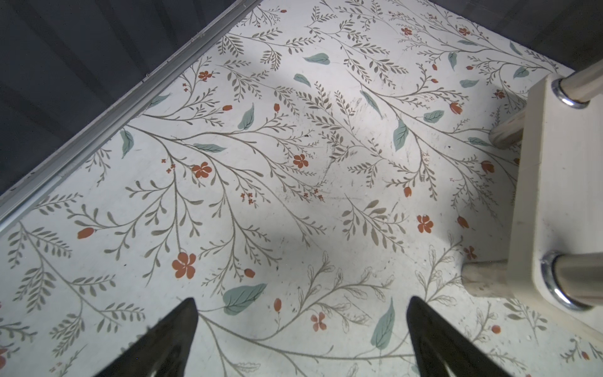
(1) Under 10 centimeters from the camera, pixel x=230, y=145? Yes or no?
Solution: no
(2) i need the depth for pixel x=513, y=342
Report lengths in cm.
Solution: 16.9 centimeters
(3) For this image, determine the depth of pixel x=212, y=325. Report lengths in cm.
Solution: 15.1 centimeters
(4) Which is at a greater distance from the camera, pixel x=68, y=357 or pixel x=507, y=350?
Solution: pixel x=507, y=350
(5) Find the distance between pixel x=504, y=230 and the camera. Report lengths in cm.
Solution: 20.3 centimeters
